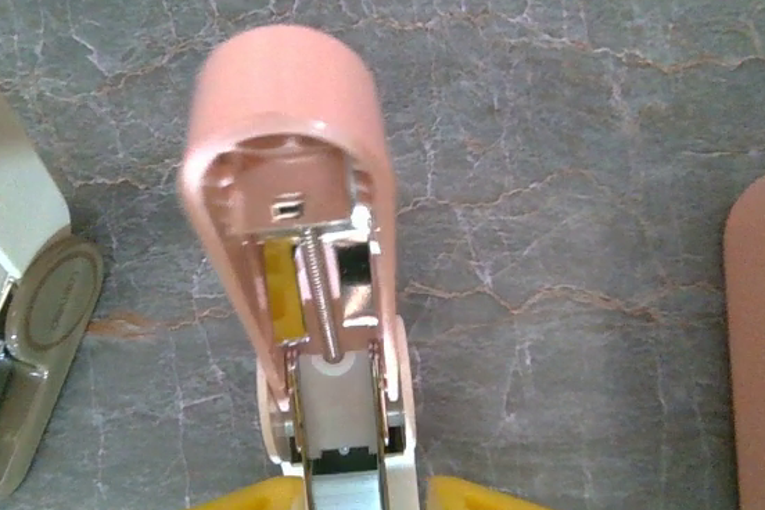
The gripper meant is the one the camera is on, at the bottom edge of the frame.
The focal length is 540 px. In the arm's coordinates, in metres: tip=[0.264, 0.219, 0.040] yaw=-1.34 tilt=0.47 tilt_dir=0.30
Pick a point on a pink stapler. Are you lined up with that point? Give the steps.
Pink stapler: pixel (290, 151)
Where the gripper would land: (370, 487)
Offset right in the picture ≈ -0.007 m
Offset up in the picture ≈ 0.050 m
Picture right, in the arm's axes = (cos(yaw), sin(yaw)) = (cos(-1.34), sin(-1.34)) = (0.229, -0.973)
Picture up, in the arm's axes = (-sin(yaw), cos(yaw)) = (0.973, 0.229)
Move = offset right · picture right + offset up · picture up = -0.007 · (0.229, -0.973) + 0.050 · (0.973, 0.229) = (0.047, 0.018) m
Goal = tip + move = (0.264, 0.219) + (0.047, 0.018) = (0.311, 0.237) m
Distance to move = √(0.047² + 0.018²) = 0.050 m
Lined up (within 0.02 m)? 0.050 ≥ 0.02, so no
